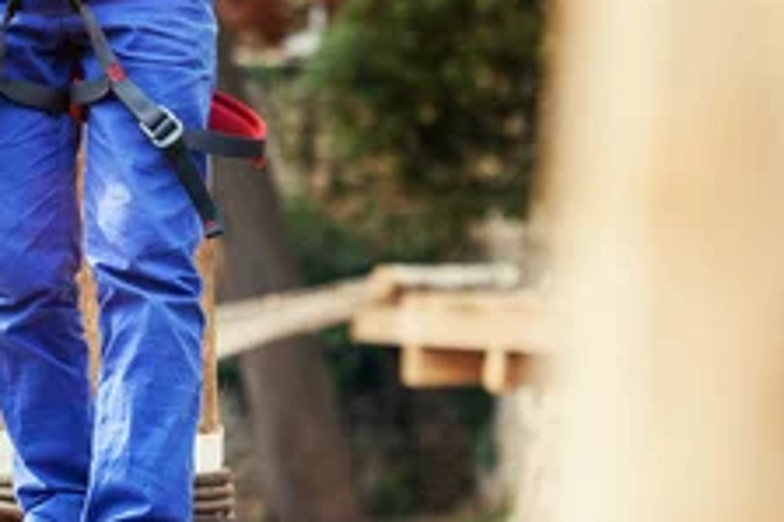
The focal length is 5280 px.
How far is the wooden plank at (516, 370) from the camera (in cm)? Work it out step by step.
Edge pixels: (480, 373), (542, 373)
Physical span ≈ 22.5 cm
Apparent span = 542 - 480 = 62 px
Distance from the camera = focal length * physical span / apparent span = 5280 * 22.5 / 62 = 1916.1 cm
